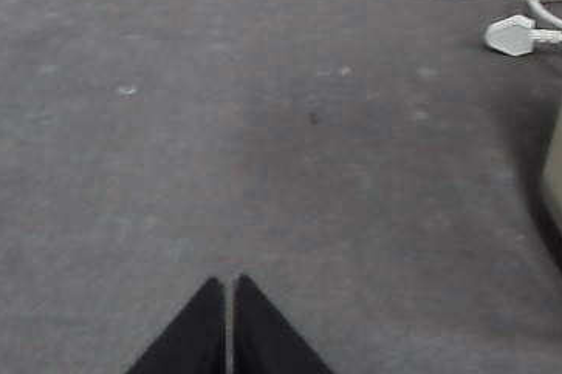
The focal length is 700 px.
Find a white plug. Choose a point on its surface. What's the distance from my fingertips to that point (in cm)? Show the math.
Where the fingertips would meet: at (235, 296), depth ≈ 12.3 cm
White plug: at (513, 34), depth ≈ 60.0 cm
Ahead = object depth − fingertip depth = 60.0 − 12.3 = 47.7 cm
Right of the fingertips ≈ 24.0 cm
Down from the fingertips ≈ -10.9 cm
Straight-line distance = √(ahead² + right² + down²) = √(47.7² + 24.0² + (-10.9)²) = 54.5 cm
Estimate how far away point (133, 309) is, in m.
0.344
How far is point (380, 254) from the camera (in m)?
0.381
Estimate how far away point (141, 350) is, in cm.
32.3
